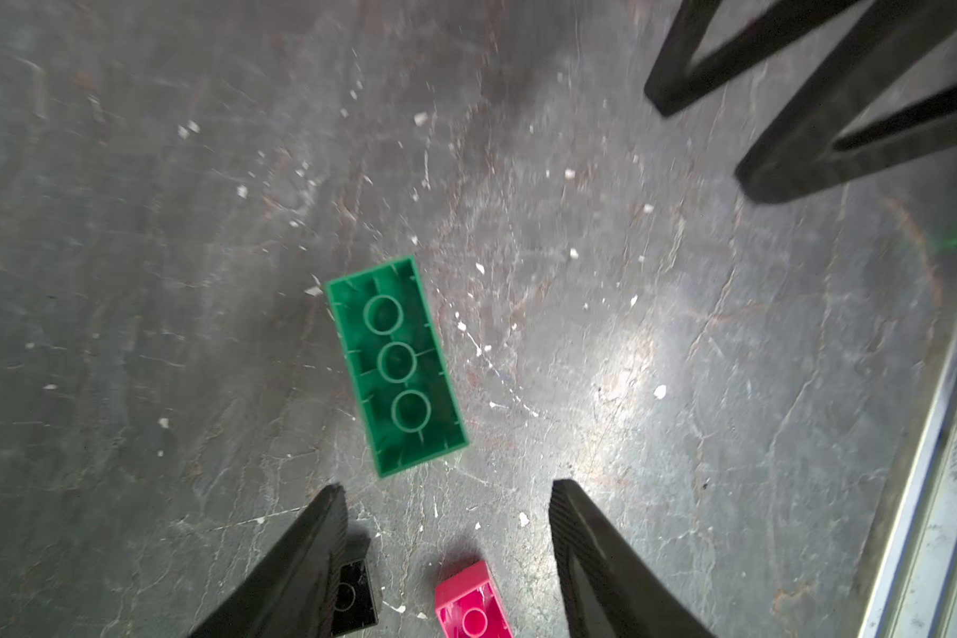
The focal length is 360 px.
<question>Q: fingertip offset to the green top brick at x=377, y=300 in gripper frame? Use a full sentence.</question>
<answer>The arm brings its fingertips to the green top brick at x=377, y=300 by translating the gripper 2 cm left, 4 cm up and 4 cm forward.</answer>
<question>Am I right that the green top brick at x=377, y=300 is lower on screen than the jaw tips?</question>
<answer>No.</answer>
